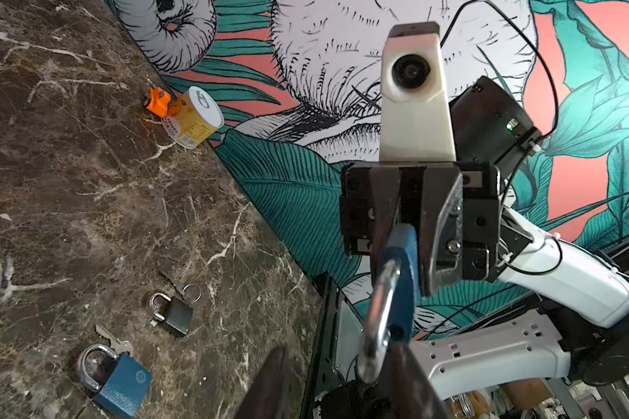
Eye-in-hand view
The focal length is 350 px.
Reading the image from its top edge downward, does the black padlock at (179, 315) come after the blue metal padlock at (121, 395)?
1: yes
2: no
2
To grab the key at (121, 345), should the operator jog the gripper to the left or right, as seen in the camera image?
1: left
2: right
1
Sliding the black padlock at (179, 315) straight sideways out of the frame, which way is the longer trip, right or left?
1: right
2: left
1
